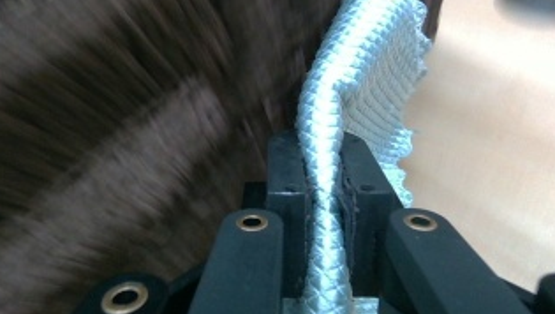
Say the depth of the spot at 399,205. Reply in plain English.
The spot at 399,205 sits 7.8 centimetres from the camera.
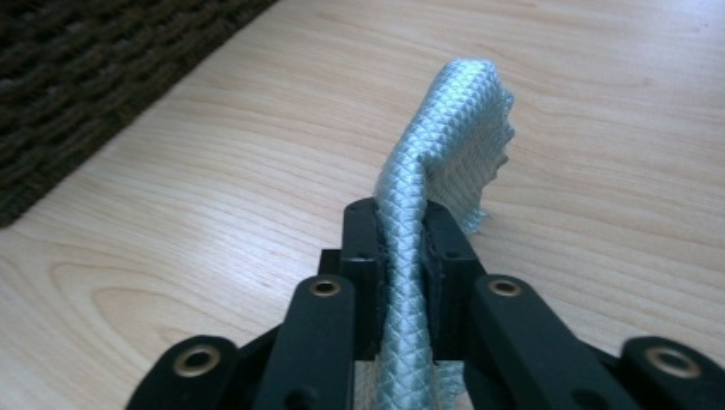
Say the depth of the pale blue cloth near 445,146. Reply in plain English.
The pale blue cloth near 445,146 sits 9.6 centimetres from the camera.
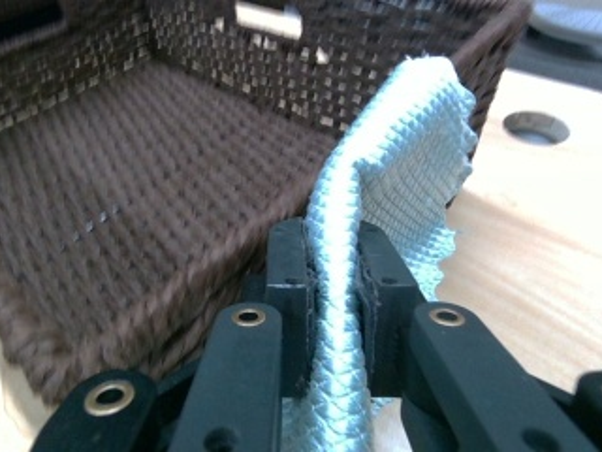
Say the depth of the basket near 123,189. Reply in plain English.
The basket near 123,189 sits 30.2 centimetres from the camera.
